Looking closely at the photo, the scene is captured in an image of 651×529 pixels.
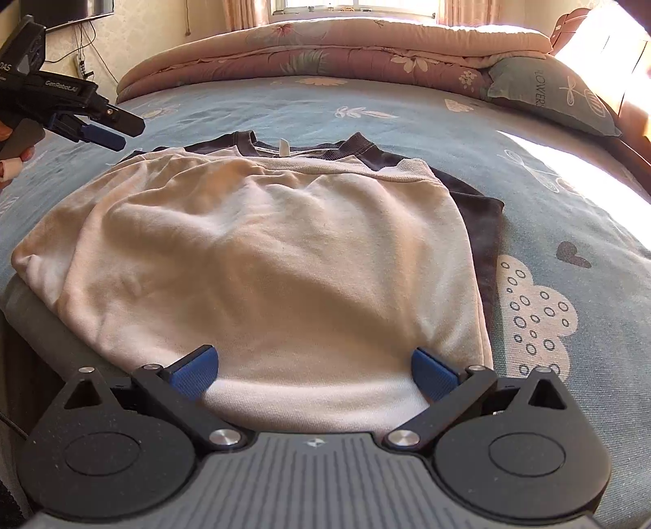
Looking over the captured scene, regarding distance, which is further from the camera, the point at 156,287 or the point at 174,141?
the point at 174,141

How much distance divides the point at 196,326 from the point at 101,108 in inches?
7.71

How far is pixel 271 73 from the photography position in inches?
34.40

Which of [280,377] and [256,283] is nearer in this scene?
[280,377]

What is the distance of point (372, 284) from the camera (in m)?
0.166

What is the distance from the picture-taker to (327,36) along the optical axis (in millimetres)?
749

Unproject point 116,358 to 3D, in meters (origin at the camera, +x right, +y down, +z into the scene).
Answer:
(-0.117, 0.046, 0.147)

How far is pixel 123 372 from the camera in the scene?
0.145m

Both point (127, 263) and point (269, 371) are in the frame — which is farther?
point (127, 263)

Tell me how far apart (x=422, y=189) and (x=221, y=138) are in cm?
28.5

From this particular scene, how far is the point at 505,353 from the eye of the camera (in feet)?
0.483

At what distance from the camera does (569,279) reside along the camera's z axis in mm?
179

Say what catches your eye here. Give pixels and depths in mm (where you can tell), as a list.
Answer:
- grey-green pillow [549, 89]
- cream sweatshirt [265, 260]: 176 mm
- rolled pink floral quilt [366, 44]: 743 mm

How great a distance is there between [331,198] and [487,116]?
0.567 m

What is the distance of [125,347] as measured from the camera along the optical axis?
15.0cm

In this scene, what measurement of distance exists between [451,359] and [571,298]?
13.1 cm

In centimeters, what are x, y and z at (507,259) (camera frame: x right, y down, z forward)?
(14.8, -1.6, 20.0)

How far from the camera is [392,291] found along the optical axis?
16.3cm
